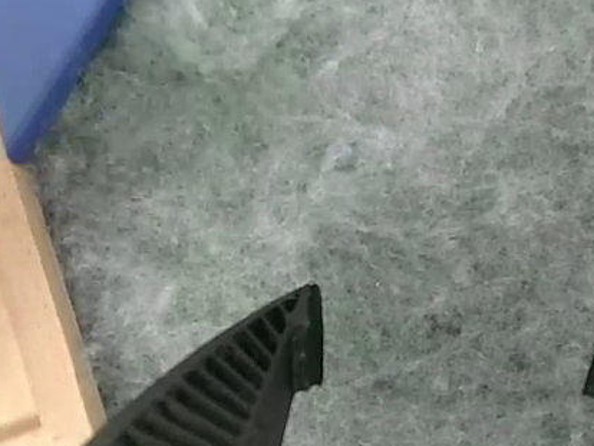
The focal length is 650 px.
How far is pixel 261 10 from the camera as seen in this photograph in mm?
159

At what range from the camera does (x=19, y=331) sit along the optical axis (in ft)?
0.485

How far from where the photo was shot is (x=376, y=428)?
154 millimetres

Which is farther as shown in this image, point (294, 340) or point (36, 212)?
point (36, 212)

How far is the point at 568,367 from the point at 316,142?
8.1cm

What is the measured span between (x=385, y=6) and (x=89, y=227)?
89mm

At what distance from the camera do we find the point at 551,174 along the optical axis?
0.156 m

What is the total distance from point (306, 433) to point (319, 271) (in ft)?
0.122

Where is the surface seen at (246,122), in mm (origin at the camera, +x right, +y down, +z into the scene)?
(-12, -24, 158)

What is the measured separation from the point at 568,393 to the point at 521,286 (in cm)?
2.8

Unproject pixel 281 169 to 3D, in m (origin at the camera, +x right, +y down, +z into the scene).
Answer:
(-0.004, -0.013, 0.157)

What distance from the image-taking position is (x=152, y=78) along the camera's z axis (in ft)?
0.521

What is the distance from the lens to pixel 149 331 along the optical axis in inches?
6.11

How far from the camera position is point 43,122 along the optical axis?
0.499ft

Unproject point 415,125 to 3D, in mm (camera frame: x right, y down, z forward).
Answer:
(29, -24, 157)

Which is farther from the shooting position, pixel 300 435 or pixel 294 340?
pixel 300 435

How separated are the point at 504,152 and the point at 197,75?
77 millimetres

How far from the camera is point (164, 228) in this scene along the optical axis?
156 millimetres

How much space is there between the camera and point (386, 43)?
15.8 centimetres

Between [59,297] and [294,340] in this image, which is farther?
[59,297]

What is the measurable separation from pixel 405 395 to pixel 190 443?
0.240ft
